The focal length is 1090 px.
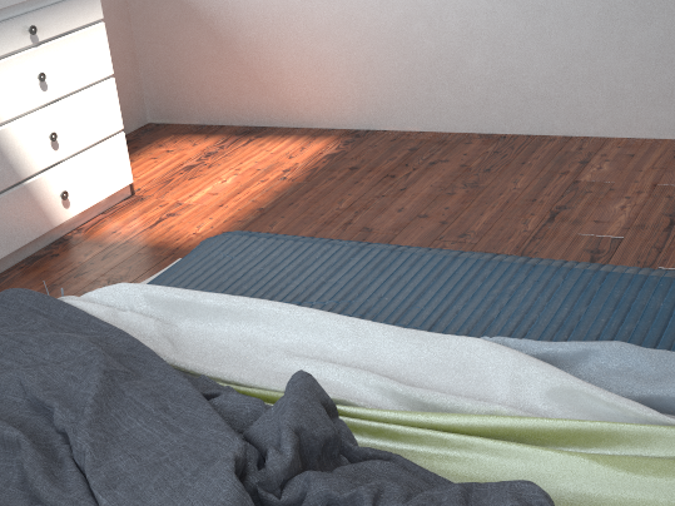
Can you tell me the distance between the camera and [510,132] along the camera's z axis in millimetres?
4209

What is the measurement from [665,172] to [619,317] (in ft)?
5.21

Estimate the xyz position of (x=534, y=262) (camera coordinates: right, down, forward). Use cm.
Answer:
(43, 2, 248)

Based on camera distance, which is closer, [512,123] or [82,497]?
[82,497]

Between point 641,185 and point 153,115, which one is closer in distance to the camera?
point 641,185

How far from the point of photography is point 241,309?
88.2 inches

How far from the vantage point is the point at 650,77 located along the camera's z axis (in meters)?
3.86

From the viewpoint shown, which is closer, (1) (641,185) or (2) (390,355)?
(2) (390,355)

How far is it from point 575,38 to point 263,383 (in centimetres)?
234

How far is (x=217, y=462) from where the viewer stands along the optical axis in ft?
5.03

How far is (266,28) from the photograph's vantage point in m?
4.54

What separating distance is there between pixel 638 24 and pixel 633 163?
19.3 inches

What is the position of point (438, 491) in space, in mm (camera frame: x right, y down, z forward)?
(133, 305, 1577)

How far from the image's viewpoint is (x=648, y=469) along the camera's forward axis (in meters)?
1.65

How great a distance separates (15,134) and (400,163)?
4.55 feet

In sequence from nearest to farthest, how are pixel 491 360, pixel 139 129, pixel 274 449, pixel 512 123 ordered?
pixel 274 449 → pixel 491 360 → pixel 512 123 → pixel 139 129

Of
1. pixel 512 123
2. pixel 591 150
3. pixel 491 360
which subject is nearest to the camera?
pixel 491 360

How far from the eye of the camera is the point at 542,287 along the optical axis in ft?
7.74

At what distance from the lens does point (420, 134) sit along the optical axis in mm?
4361

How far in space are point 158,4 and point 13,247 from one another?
1579 mm

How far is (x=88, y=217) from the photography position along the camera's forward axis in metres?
3.98

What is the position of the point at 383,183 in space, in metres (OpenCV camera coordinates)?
(0.16, -0.24, 3.92)

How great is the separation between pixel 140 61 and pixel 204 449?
3533 mm
